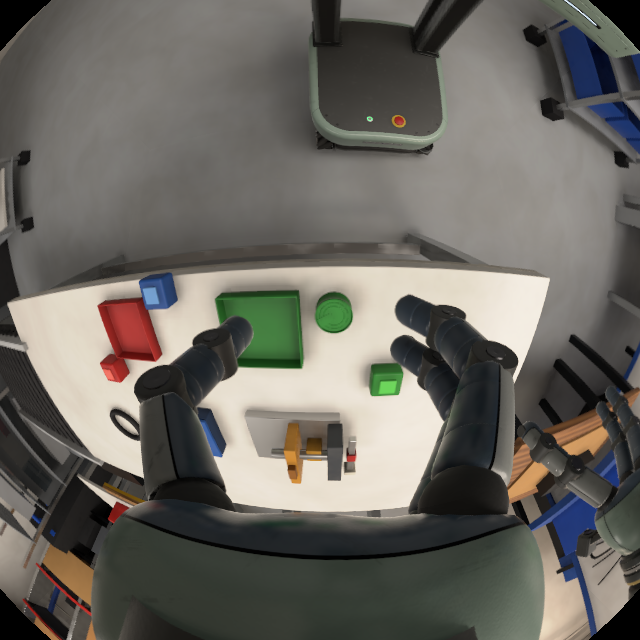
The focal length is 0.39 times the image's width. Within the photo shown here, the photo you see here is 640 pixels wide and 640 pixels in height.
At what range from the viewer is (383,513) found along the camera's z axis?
2400 mm

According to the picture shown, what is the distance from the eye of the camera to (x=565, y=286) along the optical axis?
107.0cm

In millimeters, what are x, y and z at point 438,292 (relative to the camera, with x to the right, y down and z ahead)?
(190, -44, 372)

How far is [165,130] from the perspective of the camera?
2.683 feet

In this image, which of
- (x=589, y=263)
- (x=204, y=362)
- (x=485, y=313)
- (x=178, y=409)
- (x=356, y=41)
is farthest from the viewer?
(x=589, y=263)

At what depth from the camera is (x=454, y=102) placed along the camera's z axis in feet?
2.38

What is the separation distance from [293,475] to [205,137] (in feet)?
4.29

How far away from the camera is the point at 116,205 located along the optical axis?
97.7 centimetres

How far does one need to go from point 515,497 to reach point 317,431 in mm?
1402

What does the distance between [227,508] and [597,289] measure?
7.696ft

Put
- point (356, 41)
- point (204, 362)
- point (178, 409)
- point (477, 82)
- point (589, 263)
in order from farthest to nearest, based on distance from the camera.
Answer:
point (589, 263) > point (477, 82) > point (356, 41) > point (204, 362) > point (178, 409)

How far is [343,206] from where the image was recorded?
1.00 meters

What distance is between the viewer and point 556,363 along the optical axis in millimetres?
1307

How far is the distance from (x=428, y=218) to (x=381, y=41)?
2.589 ft

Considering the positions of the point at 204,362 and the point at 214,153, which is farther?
the point at 214,153

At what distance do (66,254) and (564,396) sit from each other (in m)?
4.32

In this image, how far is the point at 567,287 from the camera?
107.1cm

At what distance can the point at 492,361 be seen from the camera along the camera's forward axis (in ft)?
0.21

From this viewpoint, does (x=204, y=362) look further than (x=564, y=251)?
No

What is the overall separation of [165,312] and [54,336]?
537mm

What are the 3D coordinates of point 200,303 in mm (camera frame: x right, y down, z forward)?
(-204, -28, 397)

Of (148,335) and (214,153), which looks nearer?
(148,335)

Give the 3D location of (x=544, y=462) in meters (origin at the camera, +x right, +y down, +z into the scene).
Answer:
(0.173, 0.110, 0.116)
